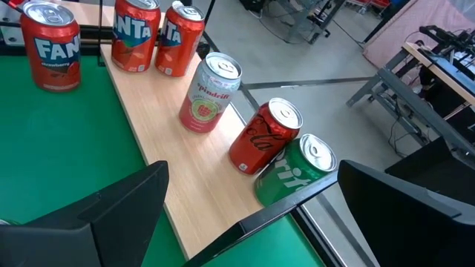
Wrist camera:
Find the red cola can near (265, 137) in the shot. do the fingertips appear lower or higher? lower
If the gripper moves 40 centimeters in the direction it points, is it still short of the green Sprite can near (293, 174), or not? no
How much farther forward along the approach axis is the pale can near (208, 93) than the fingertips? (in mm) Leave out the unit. 233
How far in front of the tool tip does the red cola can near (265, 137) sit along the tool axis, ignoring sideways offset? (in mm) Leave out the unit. 206
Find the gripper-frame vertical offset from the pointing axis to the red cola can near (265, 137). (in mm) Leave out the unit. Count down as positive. 67
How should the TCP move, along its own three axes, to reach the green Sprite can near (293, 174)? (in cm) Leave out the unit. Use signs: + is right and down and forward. [6.2, 10.1, 16.8]
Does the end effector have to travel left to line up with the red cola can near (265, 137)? no
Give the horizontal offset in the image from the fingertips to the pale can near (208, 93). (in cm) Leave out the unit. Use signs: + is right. -4.9
